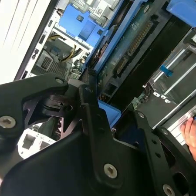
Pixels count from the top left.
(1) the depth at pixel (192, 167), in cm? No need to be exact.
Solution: 10 cm
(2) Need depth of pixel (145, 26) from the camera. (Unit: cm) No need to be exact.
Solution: 11 cm
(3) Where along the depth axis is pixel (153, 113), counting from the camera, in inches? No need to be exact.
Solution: 19 in
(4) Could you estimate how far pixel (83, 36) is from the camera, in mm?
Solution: 310 mm
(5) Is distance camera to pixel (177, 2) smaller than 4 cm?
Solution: nope
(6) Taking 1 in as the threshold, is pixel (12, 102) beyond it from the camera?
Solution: yep
